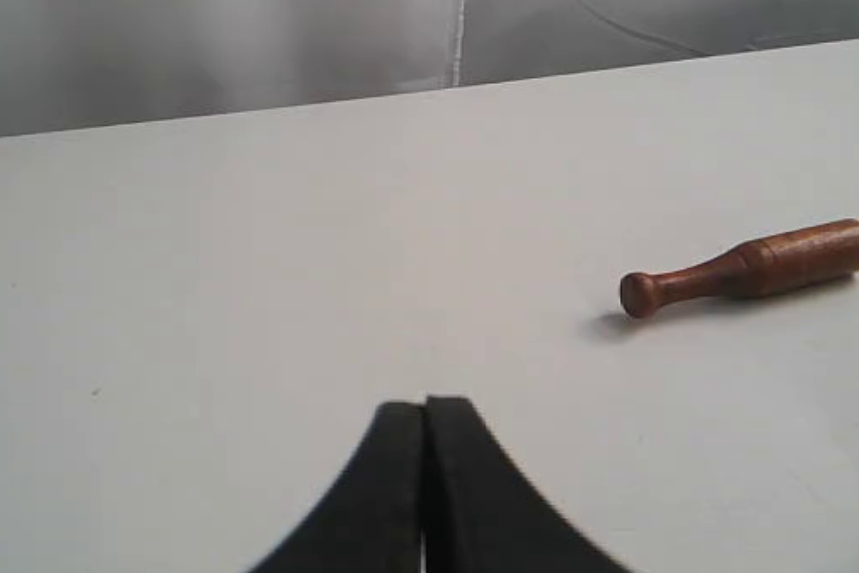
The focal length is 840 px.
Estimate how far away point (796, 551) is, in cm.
31.3
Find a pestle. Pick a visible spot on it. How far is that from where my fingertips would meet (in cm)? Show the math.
Where the fingertips would meet: at (426, 494), depth ≈ 12.0 cm
Pestle: at (750, 268), depth ≈ 40.7 cm
Ahead = object depth - fingertip depth = 40.7 - 12.0 = 28.7 cm
Right of the fingertips ≈ 16.1 cm
Down from the fingertips ≈ -3.3 cm
Total distance = √(ahead² + right² + down²) = √(28.7² + 16.1² + (-3.3)²) = 33.1 cm
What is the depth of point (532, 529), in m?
0.080
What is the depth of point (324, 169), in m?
0.566
